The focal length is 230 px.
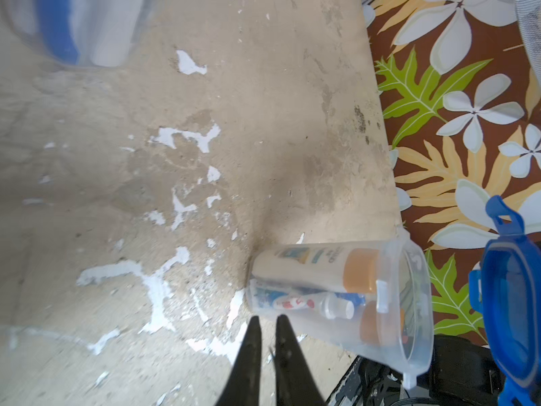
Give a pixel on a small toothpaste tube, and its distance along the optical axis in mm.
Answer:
(296, 303), 182 mm

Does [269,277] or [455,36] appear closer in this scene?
[269,277]

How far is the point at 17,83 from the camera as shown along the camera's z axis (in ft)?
0.425

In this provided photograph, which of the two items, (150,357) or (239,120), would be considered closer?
(150,357)

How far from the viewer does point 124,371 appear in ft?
0.491

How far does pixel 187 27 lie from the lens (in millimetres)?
214

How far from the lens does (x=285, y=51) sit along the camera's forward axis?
0.322 meters

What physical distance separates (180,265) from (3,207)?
10.4 cm

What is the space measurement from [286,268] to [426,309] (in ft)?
0.360

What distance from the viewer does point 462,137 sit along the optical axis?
1.780 ft

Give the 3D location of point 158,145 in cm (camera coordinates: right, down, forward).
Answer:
(-9.0, -4.3, 18.2)

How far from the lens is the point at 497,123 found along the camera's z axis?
49.8 centimetres

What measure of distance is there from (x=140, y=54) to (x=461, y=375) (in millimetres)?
517

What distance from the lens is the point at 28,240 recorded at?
12.6cm

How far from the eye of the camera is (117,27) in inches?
4.94

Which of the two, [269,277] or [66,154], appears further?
[269,277]

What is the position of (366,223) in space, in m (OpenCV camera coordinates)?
(0.186, 0.036, 0.443)

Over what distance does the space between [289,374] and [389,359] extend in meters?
0.100
